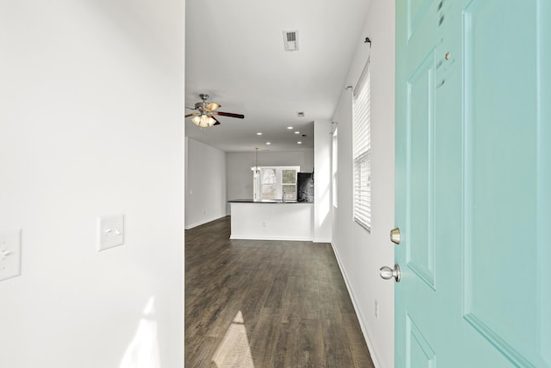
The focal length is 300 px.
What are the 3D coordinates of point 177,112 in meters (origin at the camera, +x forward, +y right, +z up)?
(1.49, -0.49, 0.35)

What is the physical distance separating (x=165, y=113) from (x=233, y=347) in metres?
1.77

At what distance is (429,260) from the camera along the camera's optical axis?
755 mm

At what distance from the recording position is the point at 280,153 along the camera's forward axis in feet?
37.4

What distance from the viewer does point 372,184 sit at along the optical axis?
7.39 feet

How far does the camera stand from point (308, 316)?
2755 millimetres

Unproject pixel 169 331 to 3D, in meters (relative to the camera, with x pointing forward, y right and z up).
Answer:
(1.45, -0.51, -0.71)

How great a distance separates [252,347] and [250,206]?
15.4 ft

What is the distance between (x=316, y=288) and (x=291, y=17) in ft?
9.22

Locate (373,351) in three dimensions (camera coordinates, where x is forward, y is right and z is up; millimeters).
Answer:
(2074, 675, -1158)

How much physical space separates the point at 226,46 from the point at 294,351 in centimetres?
272

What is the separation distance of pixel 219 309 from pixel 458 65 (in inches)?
114

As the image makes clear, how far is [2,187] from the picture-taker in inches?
28.2

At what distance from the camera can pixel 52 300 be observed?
848 millimetres

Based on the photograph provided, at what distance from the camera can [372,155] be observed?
7.37ft

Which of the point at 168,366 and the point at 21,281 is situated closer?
the point at 21,281

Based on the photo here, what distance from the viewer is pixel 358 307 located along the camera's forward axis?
9.07ft

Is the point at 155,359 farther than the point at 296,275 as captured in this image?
No

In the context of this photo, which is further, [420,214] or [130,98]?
[130,98]

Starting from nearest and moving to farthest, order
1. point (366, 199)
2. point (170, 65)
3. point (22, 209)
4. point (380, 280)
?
point (22, 209)
point (170, 65)
point (380, 280)
point (366, 199)

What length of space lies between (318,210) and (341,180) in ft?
5.99

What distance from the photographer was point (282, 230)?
22.2ft

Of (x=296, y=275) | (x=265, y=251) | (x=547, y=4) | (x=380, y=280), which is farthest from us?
(x=265, y=251)
